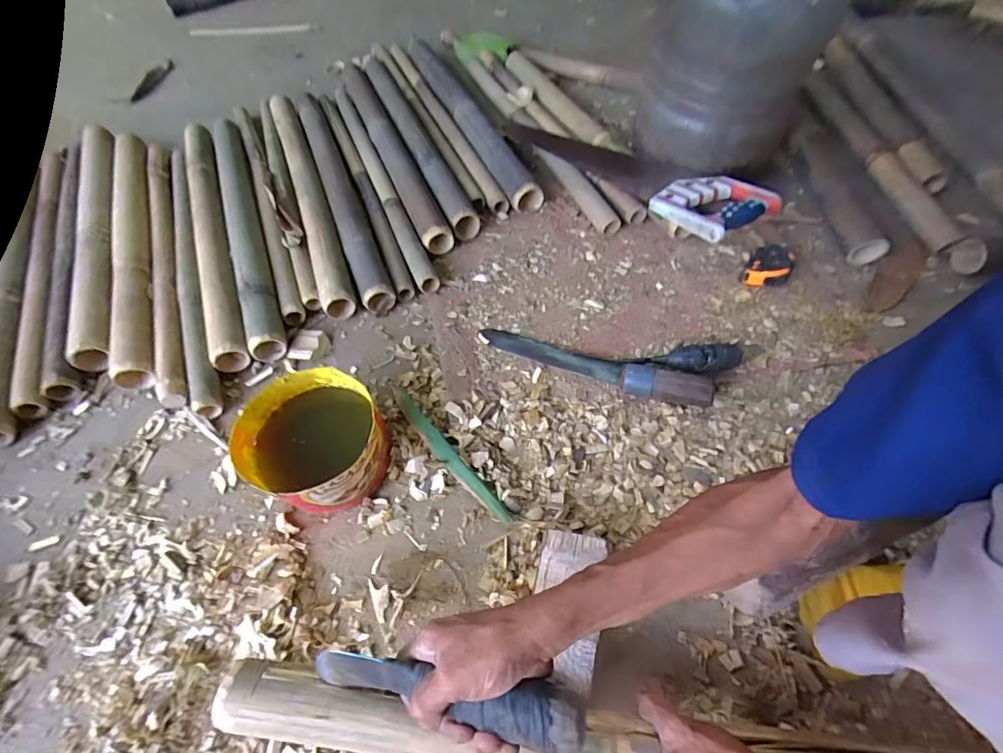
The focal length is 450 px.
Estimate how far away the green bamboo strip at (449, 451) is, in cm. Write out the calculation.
Edges: (394, 389), (510, 523)
True span ≈ 22.2 cm
Span in the image = √((510 − 394)² + (523 − 389)²) = 177 px
Distance = focal length × true span ÷ span in the image = 450 × 22.2 ÷ 177 = 56.4 cm
